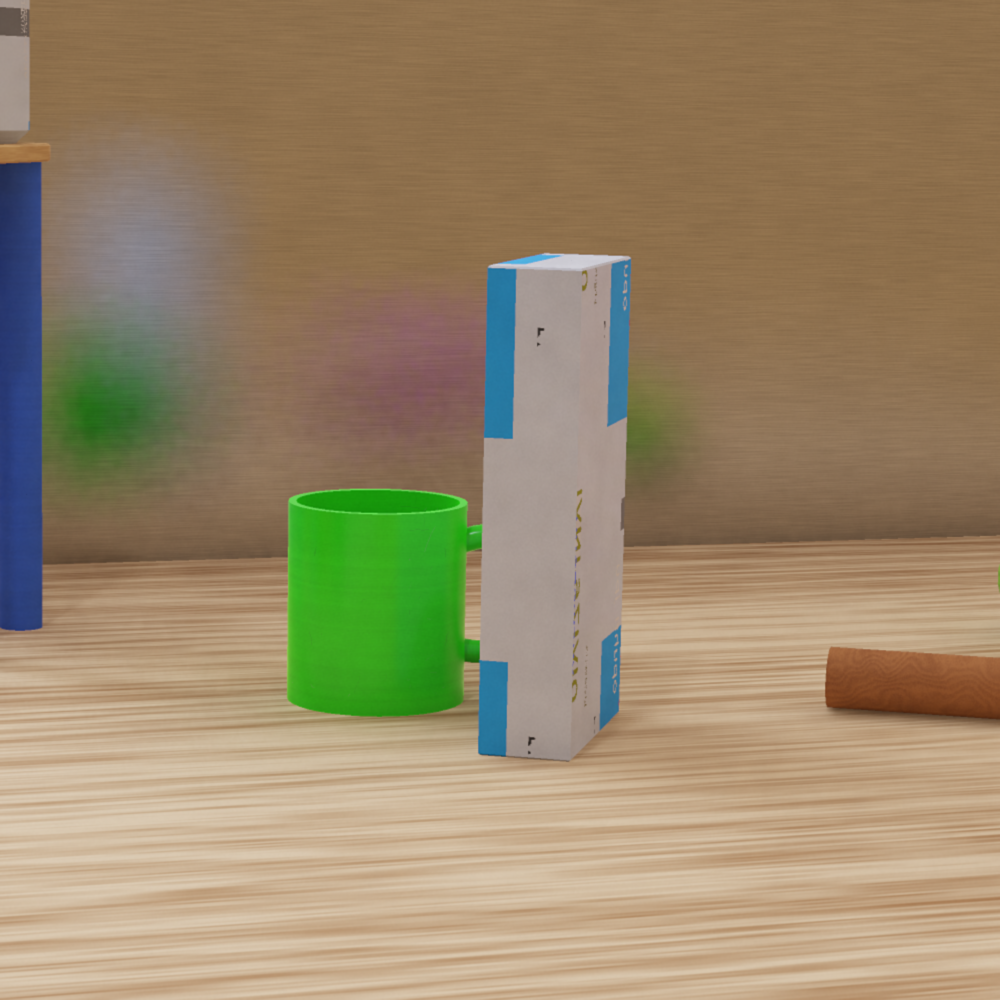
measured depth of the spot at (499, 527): 1.065m
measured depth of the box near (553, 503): 1.059m
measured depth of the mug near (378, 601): 1.135m
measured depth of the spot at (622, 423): 1.132m
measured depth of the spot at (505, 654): 1.071m
